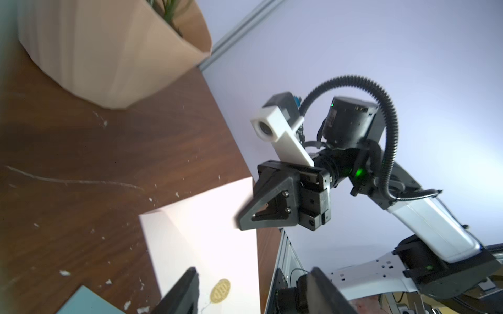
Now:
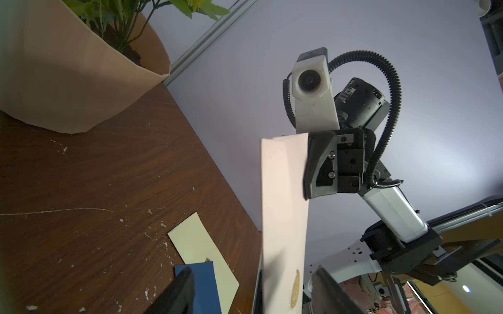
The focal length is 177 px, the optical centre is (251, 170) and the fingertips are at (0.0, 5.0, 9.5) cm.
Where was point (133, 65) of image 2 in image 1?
[176, 39]
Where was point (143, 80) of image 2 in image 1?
[184, 58]
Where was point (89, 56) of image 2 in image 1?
[135, 29]
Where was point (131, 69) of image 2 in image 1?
[174, 44]
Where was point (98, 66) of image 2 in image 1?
[143, 39]
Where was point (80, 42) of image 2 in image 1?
[128, 12]
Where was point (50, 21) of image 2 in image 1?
out of view
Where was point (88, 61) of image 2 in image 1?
[134, 34]
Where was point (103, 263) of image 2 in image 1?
[130, 239]
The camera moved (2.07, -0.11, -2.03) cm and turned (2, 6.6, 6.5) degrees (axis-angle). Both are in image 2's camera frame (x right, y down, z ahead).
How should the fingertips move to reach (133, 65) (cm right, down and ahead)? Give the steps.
Same point in image 1: (176, 39)
Lens distortion: small, but non-square pixels can throw off triangulation
Depth by eye ~ 20.8 cm
Right of the camera ~ -14.0 cm
Down from the camera ~ -11.6 cm
Offset = (right, down, depth) - fingertips = (-14.0, -11.6, 20.8) - (0.0, 5.0, 9.5) = (-14.0, -16.6, 11.3) cm
Between the fingers? no
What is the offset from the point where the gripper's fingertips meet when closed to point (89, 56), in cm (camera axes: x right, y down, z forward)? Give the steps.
Same point in image 1: (135, 29)
Lens distortion: small, but non-square pixels can throw off triangulation
Depth by eye ~ 18.8 cm
Right of the camera ~ -17.2 cm
Down from the camera ~ -11.4 cm
Offset = (right, down, depth) - fingertips = (-17.2, -11.4, 18.8) - (0.0, 5.0, 9.5) = (-17.2, -16.4, 9.3) cm
Between the fingers? no
